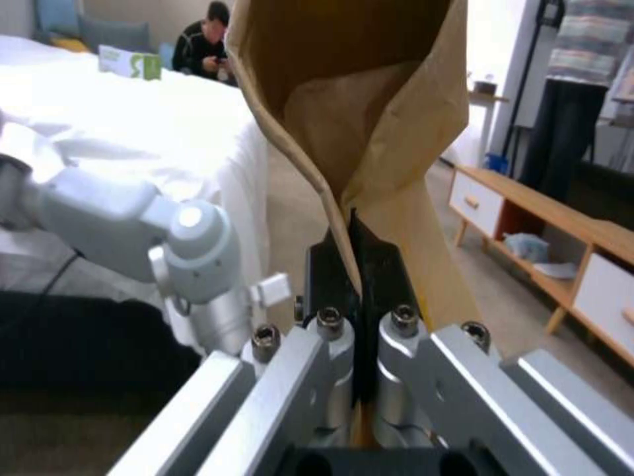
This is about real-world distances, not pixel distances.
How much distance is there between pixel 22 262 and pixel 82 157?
6.35 inches

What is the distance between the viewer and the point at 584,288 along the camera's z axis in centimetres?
128.0

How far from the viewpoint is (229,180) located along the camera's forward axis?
0.666 m

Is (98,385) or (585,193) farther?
(585,193)

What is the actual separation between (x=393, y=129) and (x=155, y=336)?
24.28 inches

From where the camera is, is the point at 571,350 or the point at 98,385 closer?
the point at 98,385

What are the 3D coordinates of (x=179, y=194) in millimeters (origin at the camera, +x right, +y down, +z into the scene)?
(-248, -60, 579)

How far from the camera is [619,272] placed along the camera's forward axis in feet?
3.820

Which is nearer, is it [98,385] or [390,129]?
[390,129]

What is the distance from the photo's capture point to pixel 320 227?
6.487 ft

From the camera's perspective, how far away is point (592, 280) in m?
1.254

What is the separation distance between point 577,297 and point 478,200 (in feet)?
2.308

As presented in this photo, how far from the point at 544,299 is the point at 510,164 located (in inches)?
86.70

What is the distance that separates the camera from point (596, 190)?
1556 millimetres

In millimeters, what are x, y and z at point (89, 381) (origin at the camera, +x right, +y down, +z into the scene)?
(-453, 215, 637)

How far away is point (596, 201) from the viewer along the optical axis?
1.553m

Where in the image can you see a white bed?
(132,133)

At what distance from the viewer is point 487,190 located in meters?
1.844
